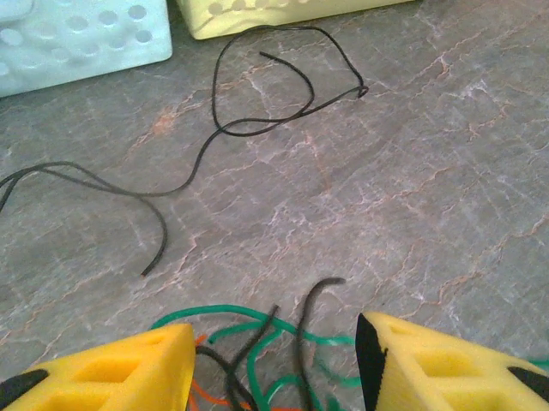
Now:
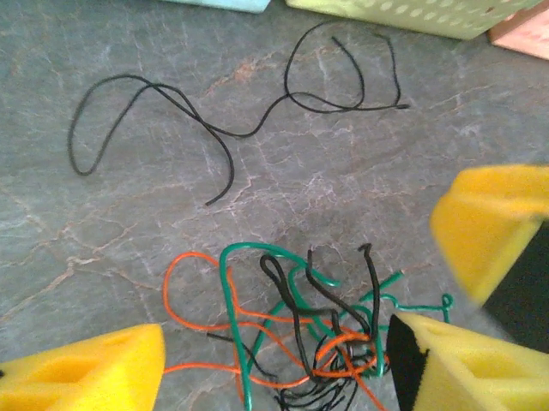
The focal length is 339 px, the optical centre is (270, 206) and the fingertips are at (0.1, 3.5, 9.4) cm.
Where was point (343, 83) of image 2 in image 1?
[287, 94]
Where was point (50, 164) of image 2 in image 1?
out of view
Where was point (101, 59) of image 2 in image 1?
[3, 163]
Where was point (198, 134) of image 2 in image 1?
[121, 206]
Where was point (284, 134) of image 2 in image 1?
[226, 173]
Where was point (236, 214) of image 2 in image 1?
[184, 286]
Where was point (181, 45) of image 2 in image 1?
[89, 121]
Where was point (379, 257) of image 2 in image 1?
[397, 285]
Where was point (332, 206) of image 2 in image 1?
[310, 239]
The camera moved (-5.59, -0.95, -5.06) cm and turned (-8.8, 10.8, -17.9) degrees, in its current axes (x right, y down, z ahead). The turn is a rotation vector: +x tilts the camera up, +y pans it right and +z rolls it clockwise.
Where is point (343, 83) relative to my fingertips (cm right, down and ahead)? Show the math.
In image 1: (287, 94)
Lens distortion: small
Without the rotation = (287, 94) rotated by (8.8, -10.8, 17.9) degrees = (267, 35)
Disparity in x = 267 − 343 = -76 px
Pixels from centre = 267 − 270 = -3 px
Depth = (focal length × move right − pixels from centre × move ahead) / disparity = (339 × (-5.59) − (-3) × (-5.06)) / (-76) = (-1895.01 − 15.18) / (-76) = -1910.19 / (-76) = 25.1 cm
Right of the camera = (x − centre x) × depth / focal length = (343 − 270) × 25.1 / 339 = 5.4 cm
Down from the camera = (y − centre y) × depth / focal length = (83 − 206) × 25.1 / 339 = -9.1 cm
Offset = (right, down, depth) − fingertips = (5.4, -9.1, 25.1) − (0.1, 3.5, 9.4) = (5.3, -12.6, 15.7) cm
Is that point where the fingertips would close? no
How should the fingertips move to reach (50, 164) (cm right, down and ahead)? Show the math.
In image 1: out of view, so can't triangulate
Estimated depth ≈ 17.1 cm
Right of the camera ≈ -11.3 cm
Down from the camera ≈ -2.1 cm
Offset = (right, down, depth) − fingertips = (-11.3, -2.1, 17.1) − (0.1, 3.5, 9.4) = (-11.4, -5.6, 7.7) cm
Is that point where the fingertips would close? no
